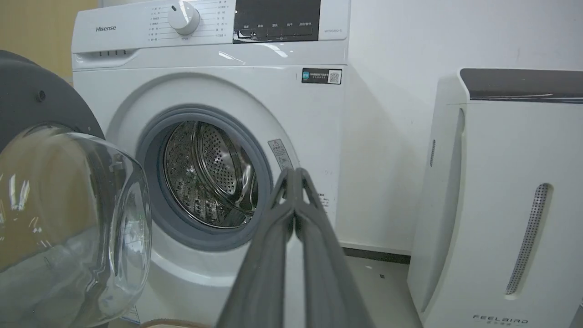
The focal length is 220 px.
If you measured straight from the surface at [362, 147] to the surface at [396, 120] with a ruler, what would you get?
Roughly 6.3 in in a straight line.

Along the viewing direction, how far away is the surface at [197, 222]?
23.5 in from the camera.

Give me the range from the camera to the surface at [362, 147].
I'd estimate 35.4 in.

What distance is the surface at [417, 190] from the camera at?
Looks like 34.7 in.

